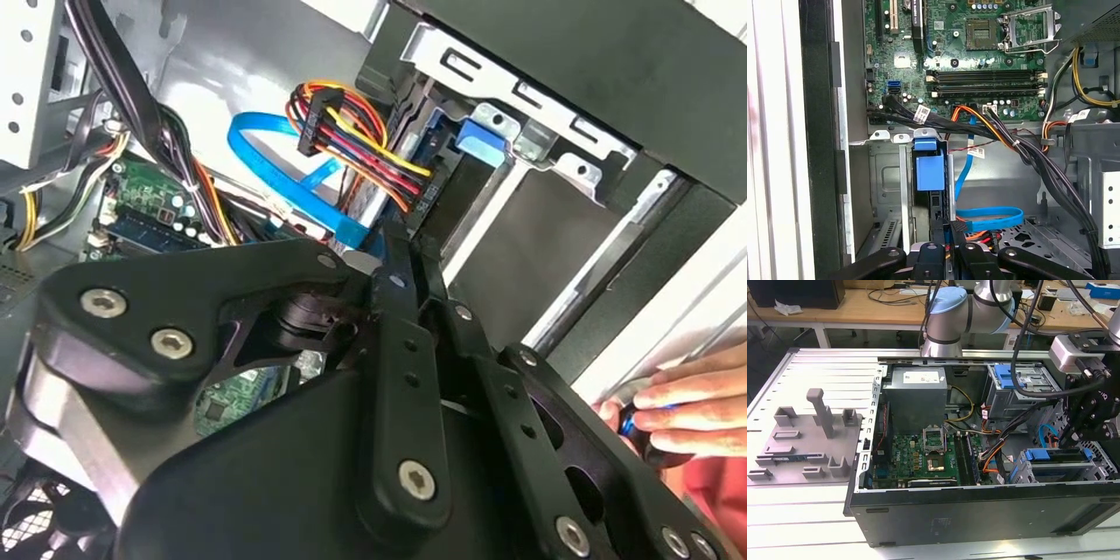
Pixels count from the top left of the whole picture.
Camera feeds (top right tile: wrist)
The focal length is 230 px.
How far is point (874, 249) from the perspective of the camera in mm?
240

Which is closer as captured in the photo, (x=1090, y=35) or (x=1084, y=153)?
(x=1084, y=153)

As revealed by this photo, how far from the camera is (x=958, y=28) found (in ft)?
1.03

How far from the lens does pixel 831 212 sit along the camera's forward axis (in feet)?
0.53

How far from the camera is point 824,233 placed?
6.31 inches

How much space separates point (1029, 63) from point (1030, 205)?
204 mm

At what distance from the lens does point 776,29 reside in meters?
0.16

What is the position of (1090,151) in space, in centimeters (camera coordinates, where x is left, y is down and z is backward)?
(-16.3, 0.9, -23.6)

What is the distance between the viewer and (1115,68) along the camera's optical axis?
33.0 centimetres

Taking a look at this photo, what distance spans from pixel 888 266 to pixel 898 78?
0.844ft

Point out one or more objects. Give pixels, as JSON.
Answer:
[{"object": "blue flat cable", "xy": [992, 224]}]

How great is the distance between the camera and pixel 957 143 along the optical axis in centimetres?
32.7

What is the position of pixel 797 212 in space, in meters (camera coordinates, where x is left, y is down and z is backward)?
(0.097, 0.050, -0.164)

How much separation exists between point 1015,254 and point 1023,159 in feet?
0.58

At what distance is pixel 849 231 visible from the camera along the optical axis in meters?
0.17

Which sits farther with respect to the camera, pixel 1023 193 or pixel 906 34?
pixel 1023 193

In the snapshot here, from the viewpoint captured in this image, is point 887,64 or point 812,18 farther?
point 887,64

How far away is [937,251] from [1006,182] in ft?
0.84
